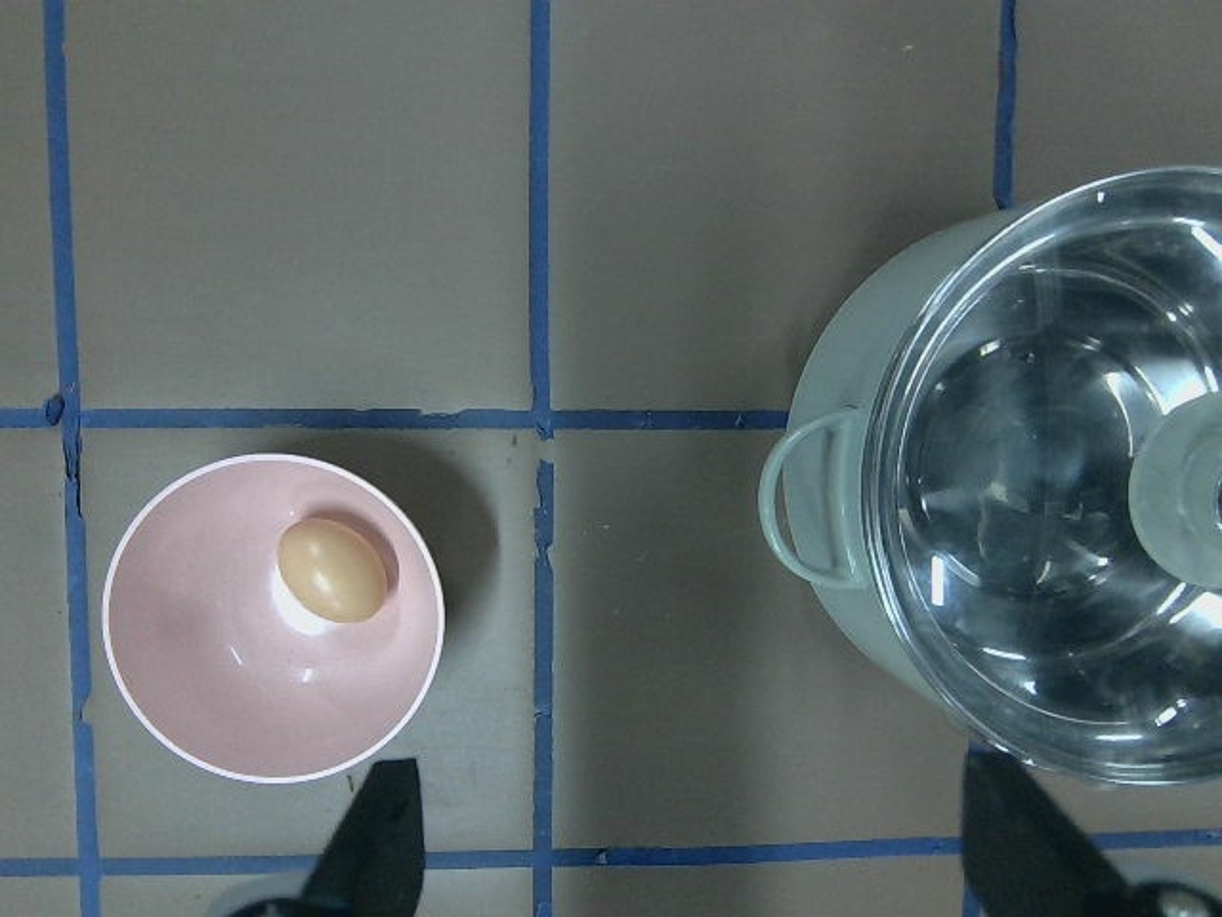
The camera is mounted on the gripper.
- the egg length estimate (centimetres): 6
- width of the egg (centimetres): 4
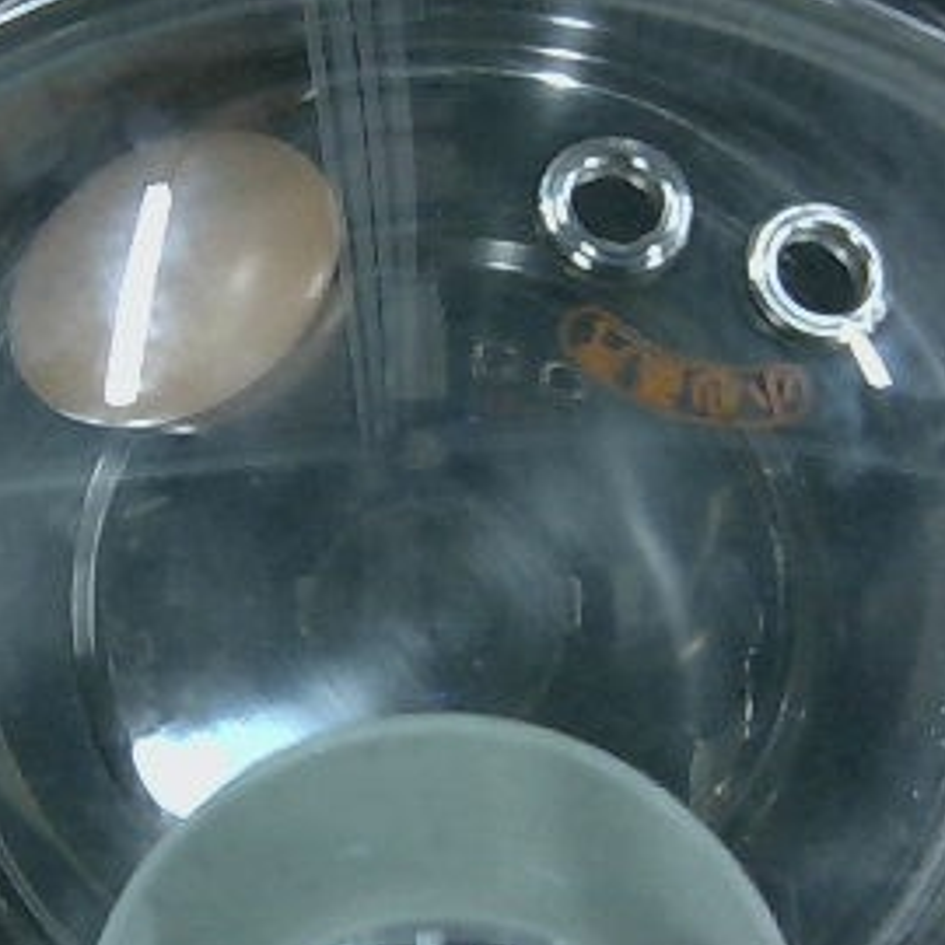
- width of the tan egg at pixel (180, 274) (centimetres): 6
